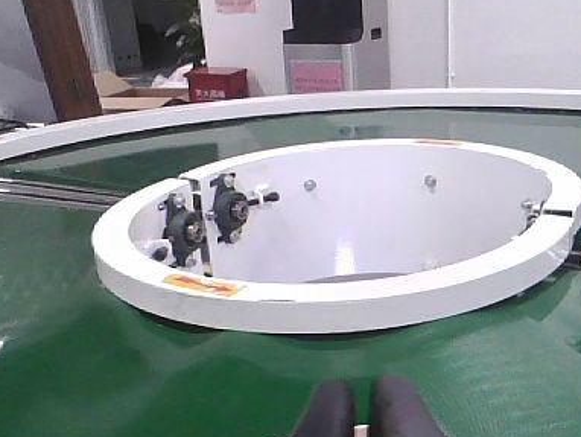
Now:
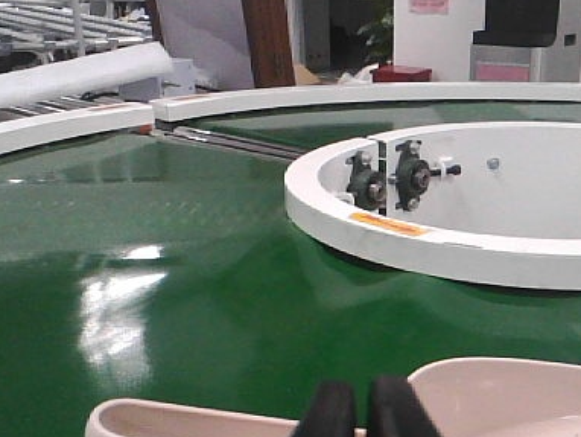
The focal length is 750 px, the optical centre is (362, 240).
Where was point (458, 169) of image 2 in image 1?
[276, 196]
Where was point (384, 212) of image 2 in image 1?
[205, 251]
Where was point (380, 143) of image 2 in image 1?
[193, 182]
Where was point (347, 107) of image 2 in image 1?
[157, 133]
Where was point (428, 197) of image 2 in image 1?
[249, 226]
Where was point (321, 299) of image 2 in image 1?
[141, 374]
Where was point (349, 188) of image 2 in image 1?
[165, 233]
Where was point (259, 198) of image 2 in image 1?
[68, 260]
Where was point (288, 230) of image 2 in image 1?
[101, 296]
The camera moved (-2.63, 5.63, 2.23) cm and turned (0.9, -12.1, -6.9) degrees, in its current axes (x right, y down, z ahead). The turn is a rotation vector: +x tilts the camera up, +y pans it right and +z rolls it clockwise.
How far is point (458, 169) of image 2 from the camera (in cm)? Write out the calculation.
In image 1: (276, 196)
Lens distortion: small
Without the rotation = (276, 196) rotated by (-0.9, 12.1, 6.9) degrees = (440, 207)
Shift in y = 207 − 169 = 38 px
Pixels from centre = 207 − 240 = -33 px
Depth = (focal length × move down − pixels from centre × move ahead) ÷ shift = (750 × 5.63 − (-33) × 2.23) ÷ 38 = (4222.5 − (-73.59)) ÷ 38 = 4296.09 ÷ 38 = 113.1 cm
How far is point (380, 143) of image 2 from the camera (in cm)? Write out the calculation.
In image 1: (193, 182)
Lens distortion: small
Without the rotation = (193, 182) rotated by (-0.9, 12.1, 6.9) degrees = (361, 185)
Shift in y = 185 − 143 = 42 px
Pixels from centre = 185 − 240 = -55 px
Depth = (focal length × move down − pixels from centre × move ahead) ÷ shift = (750 × 5.63 − (-55) × 2.23) ÷ 42 = (4222.5 − (-122.65)) ÷ 42 = 4345.15 ÷ 42 = 103.5 cm
